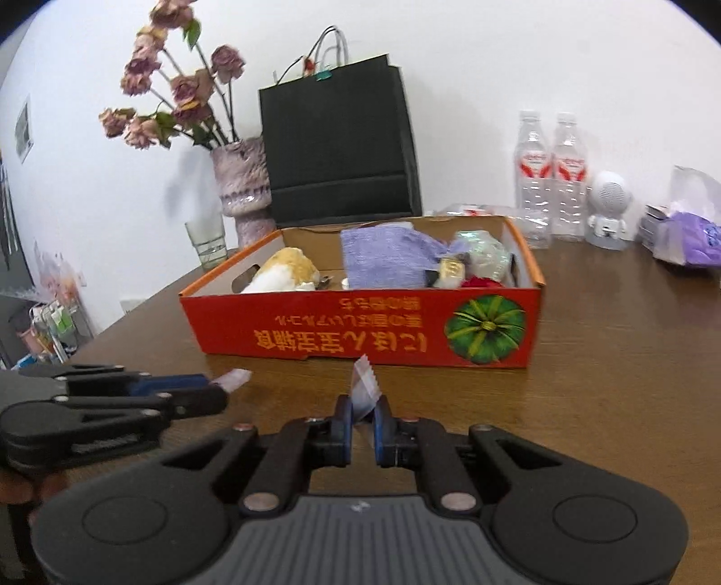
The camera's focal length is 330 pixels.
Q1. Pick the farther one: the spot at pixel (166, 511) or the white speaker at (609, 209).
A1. The white speaker at (609, 209).

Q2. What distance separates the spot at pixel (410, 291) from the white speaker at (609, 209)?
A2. 46.3 centimetres.

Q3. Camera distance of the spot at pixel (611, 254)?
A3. 42.5 centimetres.

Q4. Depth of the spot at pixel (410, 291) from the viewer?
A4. 23.2 centimetres.

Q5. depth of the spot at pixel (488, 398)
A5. 22.5 centimetres.

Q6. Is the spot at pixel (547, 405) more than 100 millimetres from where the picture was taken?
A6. Yes.

